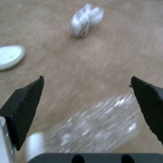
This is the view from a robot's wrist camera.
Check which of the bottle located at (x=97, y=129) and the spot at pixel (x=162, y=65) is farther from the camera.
the spot at pixel (x=162, y=65)
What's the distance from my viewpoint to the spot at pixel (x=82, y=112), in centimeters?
25 centimeters
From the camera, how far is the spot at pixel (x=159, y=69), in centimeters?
34 centimeters
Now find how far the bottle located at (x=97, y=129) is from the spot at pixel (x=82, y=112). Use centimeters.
4 centimeters
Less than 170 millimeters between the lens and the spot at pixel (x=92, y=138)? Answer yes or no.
no
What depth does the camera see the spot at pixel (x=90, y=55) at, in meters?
0.38 meters
